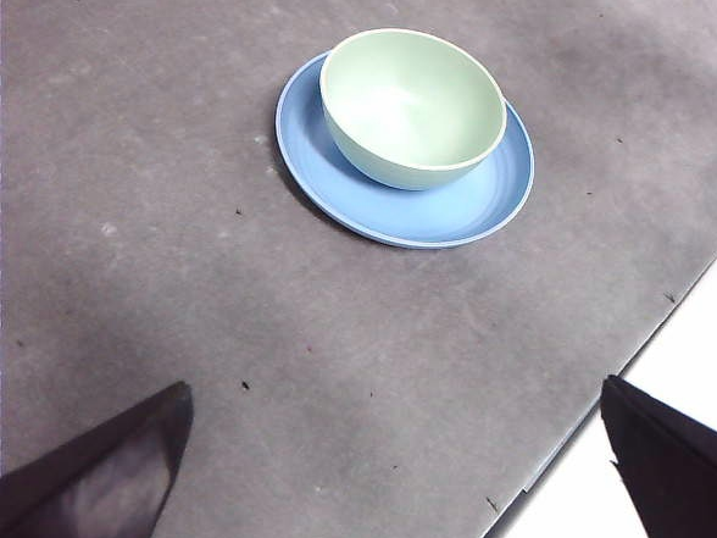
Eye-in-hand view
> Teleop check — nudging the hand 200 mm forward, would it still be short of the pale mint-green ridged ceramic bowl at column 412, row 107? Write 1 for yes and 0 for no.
1
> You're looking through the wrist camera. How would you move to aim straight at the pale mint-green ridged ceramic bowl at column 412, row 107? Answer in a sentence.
Jog 10 mm to the right and 30 mm up.
